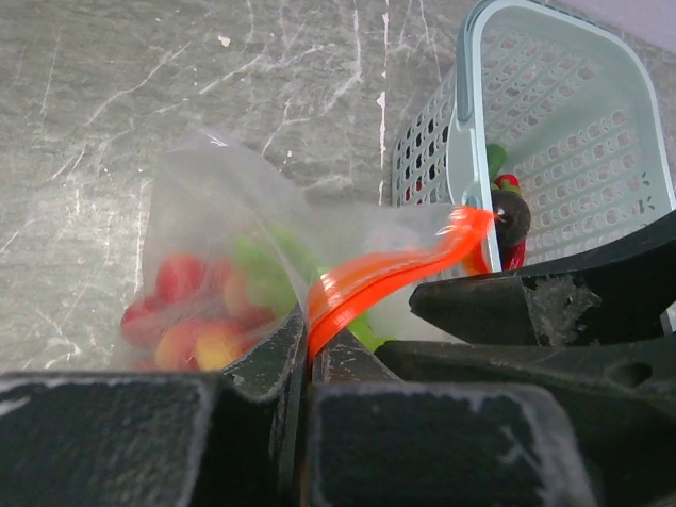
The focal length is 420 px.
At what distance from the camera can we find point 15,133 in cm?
33.0

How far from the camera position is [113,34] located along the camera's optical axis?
38.0 centimetres

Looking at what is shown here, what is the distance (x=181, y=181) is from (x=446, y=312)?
0.906 ft

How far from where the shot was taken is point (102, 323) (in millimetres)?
317

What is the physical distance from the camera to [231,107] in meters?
0.403

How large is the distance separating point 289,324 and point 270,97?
34.8 centimetres

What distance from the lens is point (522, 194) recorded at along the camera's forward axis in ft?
1.540

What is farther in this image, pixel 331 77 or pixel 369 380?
pixel 331 77

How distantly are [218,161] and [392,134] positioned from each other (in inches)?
7.67

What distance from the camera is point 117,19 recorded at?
1.265ft

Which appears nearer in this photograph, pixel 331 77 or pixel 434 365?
pixel 434 365

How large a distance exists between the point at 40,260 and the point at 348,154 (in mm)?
288

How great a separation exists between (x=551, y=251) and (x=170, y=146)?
385 mm

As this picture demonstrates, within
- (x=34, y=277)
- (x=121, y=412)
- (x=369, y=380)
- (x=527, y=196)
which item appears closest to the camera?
(x=121, y=412)

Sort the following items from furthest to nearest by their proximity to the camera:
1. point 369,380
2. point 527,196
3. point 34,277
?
point 527,196 > point 34,277 > point 369,380

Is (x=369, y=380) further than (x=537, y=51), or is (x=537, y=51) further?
(x=537, y=51)

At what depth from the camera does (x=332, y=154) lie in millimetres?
429

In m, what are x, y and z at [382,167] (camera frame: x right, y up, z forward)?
(0.048, 0.092, 0.447)

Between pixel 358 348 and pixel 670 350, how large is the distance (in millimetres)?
70

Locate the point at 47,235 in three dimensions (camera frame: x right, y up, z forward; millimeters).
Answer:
(-225, 14, 319)

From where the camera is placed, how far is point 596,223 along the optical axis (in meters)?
0.385

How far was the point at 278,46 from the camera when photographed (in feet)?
1.447

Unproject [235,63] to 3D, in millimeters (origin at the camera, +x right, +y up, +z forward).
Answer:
(-103, 191, 417)
